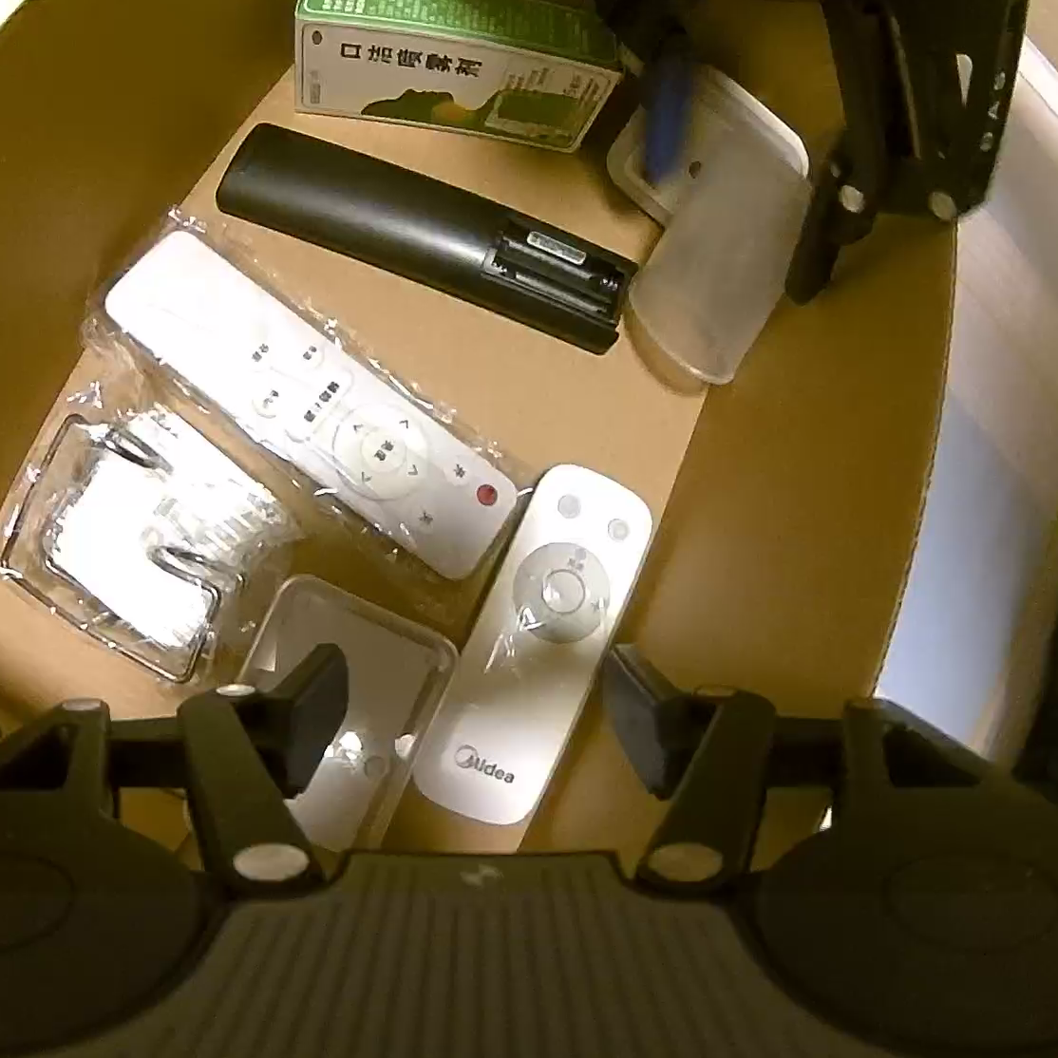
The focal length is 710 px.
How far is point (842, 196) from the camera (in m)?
0.157
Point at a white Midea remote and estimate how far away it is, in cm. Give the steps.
Pixel: (542, 643)
Edges: (459, 816), (614, 481)
Size in pixels = √((614 − 459)² + (816 − 481)²) = 369 px
Physical size ≈ 11.9 cm
Distance from the camera = focal length × physical size / size in pixels = 710 × 11.9 / 369 = 22.9 cm
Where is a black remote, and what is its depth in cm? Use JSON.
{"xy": [428, 235], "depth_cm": 23.5}
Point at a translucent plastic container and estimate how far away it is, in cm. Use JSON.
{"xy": [718, 254], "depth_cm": 22.7}
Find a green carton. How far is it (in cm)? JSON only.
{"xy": [457, 64], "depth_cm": 21.4}
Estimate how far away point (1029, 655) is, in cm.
27.7
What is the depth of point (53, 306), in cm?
17.8
